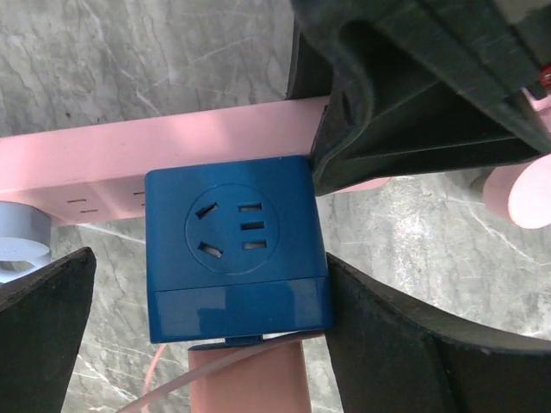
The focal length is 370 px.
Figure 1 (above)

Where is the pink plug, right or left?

right

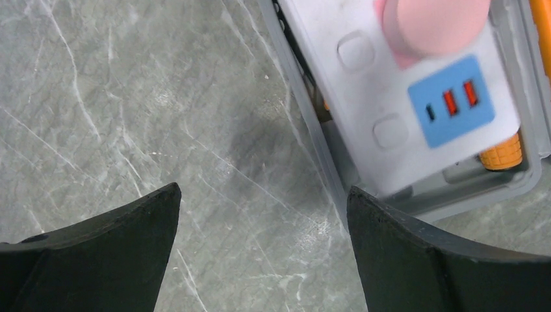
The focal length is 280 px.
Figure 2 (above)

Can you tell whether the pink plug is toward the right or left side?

right

